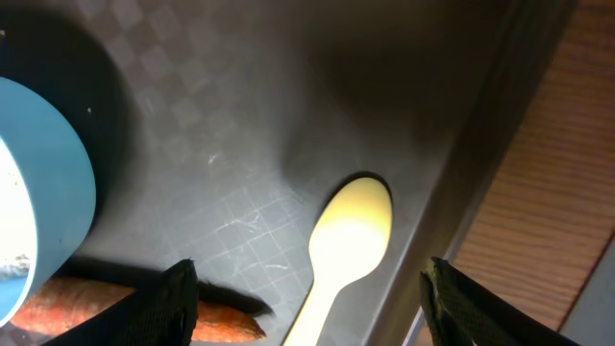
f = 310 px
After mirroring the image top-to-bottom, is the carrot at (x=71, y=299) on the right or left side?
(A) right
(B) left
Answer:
B
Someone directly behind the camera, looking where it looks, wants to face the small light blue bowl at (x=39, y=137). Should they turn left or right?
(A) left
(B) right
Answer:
A
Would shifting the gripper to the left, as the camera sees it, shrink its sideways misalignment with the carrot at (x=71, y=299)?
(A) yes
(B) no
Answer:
A
